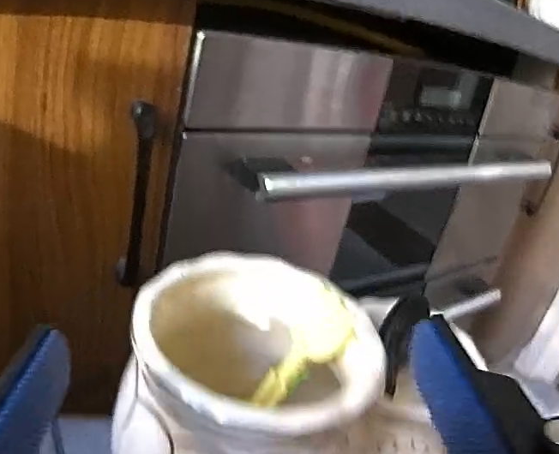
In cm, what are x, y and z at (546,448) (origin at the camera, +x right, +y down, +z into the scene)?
(4.6, 3.8, 7.6)

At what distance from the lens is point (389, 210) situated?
0.586 m

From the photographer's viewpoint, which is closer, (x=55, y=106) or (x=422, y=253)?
(x=55, y=106)

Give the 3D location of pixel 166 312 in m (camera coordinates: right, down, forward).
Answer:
(-0.039, 0.030, 0.182)

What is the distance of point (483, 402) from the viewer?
89 millimetres

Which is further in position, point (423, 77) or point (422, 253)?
point (422, 253)

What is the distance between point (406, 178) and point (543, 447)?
43.7 cm

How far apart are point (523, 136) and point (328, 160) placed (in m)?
0.371

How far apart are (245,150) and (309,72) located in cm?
8.5

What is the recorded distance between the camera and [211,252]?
0.466 m

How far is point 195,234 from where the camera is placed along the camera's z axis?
1.462 ft

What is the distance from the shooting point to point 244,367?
0.202 meters

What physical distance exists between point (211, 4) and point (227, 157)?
0.124 m

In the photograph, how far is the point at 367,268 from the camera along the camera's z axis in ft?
2.031

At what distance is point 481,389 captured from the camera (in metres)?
0.093

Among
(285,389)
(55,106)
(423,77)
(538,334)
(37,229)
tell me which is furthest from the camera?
(538,334)

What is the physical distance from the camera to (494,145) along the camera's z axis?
0.654 metres

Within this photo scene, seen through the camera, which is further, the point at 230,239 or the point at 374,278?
the point at 374,278

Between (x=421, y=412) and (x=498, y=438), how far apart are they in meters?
0.132

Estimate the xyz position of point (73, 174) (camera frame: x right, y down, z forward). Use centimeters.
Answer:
(-14.6, -3.6, 35.3)

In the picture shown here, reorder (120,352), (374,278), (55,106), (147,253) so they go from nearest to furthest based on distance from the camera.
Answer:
1. (55,106)
2. (147,253)
3. (120,352)
4. (374,278)

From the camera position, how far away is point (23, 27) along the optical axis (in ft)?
0.923

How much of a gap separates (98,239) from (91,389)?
16.8 centimetres
